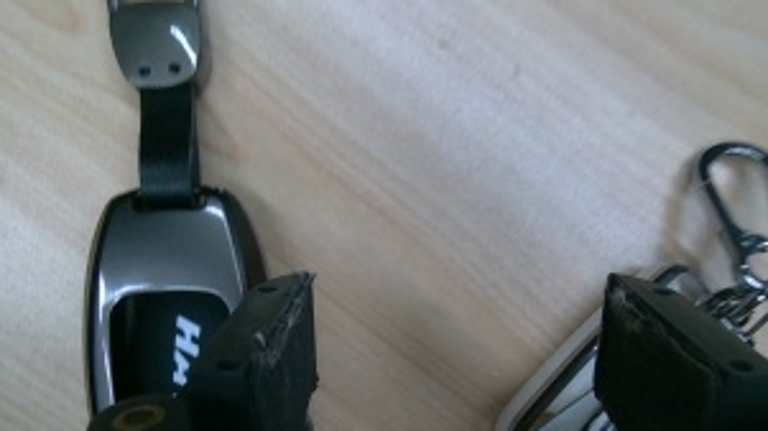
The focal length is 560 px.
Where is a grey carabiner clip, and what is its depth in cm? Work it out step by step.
Pixel: (156, 26)
Endpoints: (113, 39), (202, 39)
Span in pixels = 202 - 113 = 89 px
Physical span ≈ 1.9 cm
Depth = focal length · physical span / span in pixels = 560 · 1.9 / 89 = 12.0 cm
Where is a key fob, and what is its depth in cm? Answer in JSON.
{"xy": [174, 256], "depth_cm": 11.9}
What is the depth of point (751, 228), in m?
0.151
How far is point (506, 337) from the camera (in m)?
0.144
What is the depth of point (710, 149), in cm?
14.6
